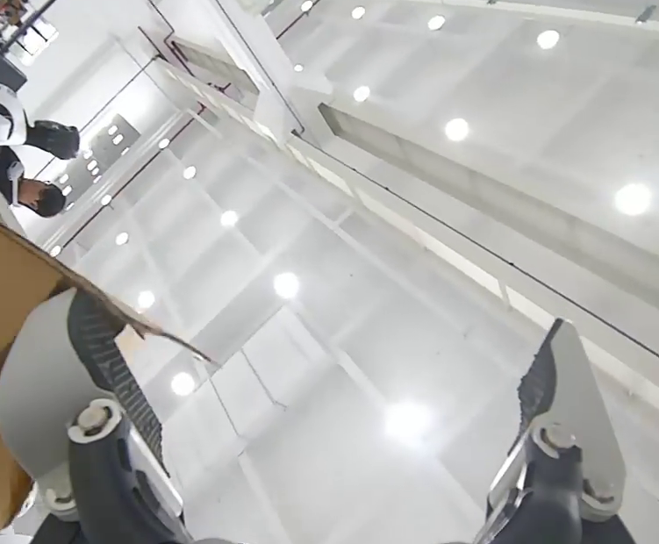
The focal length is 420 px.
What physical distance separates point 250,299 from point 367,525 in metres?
3.388

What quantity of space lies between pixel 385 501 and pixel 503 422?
136.3cm

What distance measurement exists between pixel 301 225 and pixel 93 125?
416.7 cm

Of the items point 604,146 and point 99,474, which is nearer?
point 99,474

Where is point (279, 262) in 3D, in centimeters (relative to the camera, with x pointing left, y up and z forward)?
(72.5, 12.7, 615.6)

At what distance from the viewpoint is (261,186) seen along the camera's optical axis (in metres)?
6.921

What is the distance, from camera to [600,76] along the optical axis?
157.12 inches

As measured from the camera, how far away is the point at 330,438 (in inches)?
176.17

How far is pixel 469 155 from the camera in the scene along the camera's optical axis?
4600 millimetres

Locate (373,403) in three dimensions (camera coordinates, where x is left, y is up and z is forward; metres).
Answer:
(-0.475, -1.415, 4.441)

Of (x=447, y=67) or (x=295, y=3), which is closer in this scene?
(x=447, y=67)

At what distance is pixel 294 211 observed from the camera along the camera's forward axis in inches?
253.65

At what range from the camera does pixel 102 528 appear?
2.43 inches

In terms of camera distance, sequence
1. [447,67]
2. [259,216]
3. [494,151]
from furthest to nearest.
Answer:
[259,216], [447,67], [494,151]

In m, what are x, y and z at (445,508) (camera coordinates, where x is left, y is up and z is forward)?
(-1.061, -2.157, 3.645)

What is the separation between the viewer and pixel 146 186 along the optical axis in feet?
25.820

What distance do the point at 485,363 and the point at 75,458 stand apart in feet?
14.888

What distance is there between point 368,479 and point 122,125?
7034 mm

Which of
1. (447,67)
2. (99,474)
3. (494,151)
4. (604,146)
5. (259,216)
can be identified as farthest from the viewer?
(259,216)

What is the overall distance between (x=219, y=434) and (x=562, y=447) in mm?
5672

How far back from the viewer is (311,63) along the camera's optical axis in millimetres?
6714

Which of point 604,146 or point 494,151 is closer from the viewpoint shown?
point 604,146

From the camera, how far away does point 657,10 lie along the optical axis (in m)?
3.458
